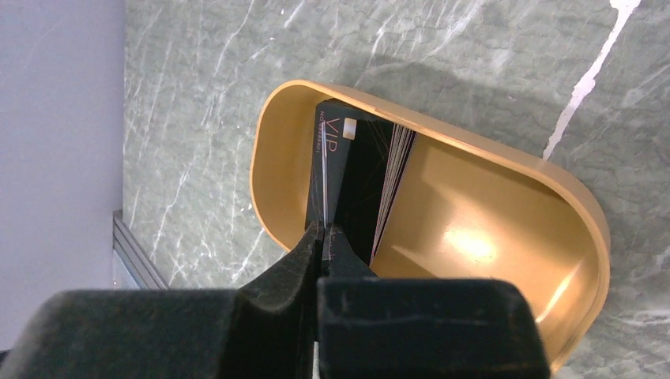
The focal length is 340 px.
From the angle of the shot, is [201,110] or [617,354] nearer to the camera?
[617,354]

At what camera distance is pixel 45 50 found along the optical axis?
1.332 feet

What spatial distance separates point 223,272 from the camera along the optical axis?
0.36 metres

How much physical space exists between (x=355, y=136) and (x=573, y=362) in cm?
15.0

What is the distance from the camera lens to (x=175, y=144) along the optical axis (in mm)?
391

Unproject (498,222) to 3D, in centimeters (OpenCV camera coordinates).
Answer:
(7.7, 1.7, 16.7)

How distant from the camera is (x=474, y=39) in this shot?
0.17 m

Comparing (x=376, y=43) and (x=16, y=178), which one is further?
(x=16, y=178)

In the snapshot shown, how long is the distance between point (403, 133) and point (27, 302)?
26.23 inches

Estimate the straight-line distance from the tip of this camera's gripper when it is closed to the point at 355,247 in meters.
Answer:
0.05

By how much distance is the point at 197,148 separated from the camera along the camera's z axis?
359 millimetres

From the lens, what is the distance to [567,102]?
0.14m

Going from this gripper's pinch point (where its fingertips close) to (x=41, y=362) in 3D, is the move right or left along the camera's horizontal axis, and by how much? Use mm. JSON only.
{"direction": "left", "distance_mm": 20}

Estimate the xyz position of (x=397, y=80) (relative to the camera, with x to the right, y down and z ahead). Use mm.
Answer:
(32, -61, 196)

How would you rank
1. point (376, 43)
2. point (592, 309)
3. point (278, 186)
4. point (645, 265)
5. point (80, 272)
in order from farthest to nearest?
1. point (80, 272)
2. point (278, 186)
3. point (376, 43)
4. point (645, 265)
5. point (592, 309)

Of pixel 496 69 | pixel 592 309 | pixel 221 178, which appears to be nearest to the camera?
pixel 592 309

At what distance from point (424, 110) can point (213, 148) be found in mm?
227

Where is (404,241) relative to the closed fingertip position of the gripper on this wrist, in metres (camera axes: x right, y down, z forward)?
(0.043, 0.013, 0.054)

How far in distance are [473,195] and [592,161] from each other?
5.1cm

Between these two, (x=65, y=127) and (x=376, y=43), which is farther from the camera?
(x=65, y=127)

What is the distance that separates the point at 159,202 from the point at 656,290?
0.48 meters

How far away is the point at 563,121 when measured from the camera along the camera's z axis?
5.77 inches

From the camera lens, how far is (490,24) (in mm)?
160

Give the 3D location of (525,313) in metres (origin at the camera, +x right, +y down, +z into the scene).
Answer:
(0.018, 0.012, 0.033)

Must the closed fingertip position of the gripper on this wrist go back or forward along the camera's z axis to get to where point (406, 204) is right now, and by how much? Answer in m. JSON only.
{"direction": "forward", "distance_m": 0.049}

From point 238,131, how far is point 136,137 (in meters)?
0.25

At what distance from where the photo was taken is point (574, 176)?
14.7 cm
